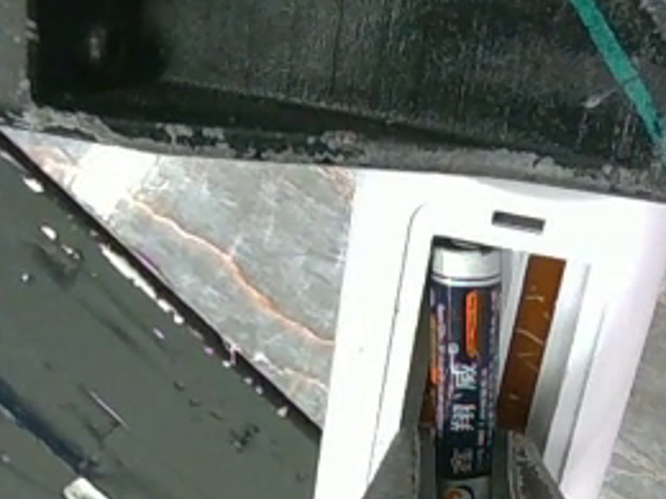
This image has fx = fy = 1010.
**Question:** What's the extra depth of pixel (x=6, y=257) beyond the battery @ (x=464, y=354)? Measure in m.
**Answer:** Around 0.174 metres

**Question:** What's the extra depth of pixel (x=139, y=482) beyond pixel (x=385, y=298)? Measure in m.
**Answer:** Around 0.180 metres

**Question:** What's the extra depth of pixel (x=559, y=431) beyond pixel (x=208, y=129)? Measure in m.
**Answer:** Around 0.026 metres

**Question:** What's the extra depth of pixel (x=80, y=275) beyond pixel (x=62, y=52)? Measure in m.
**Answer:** Around 0.196 metres

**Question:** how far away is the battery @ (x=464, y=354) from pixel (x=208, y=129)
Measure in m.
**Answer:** Around 0.048 metres

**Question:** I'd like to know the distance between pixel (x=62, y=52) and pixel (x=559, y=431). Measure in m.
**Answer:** Around 0.078 metres

